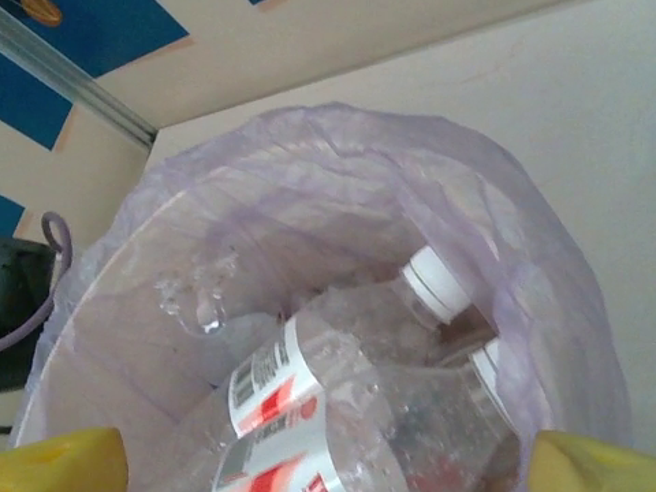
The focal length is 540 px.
- 3D distance between the surface at (145, 267) and the lilac bag at (336, 140): 133 mm
- the surface at (612, 271) camera distance: 434 mm
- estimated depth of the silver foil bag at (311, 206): no silver foil bag in this image
